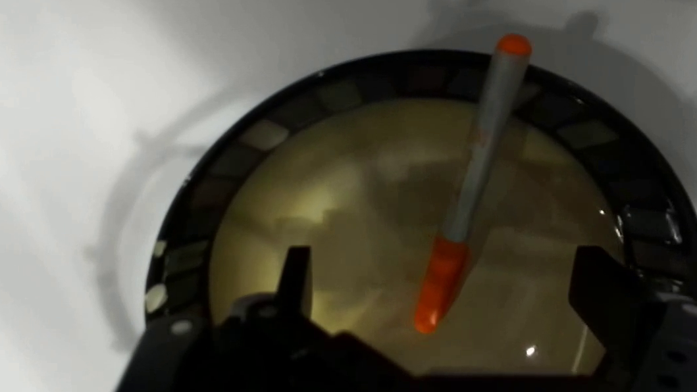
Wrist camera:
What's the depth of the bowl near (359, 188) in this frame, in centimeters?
19.7 cm
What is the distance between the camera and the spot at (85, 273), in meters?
0.231 m
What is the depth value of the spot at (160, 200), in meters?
0.219 m
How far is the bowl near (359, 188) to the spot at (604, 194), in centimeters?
9.5 cm
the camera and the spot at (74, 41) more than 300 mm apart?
no
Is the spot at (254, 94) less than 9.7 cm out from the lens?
no
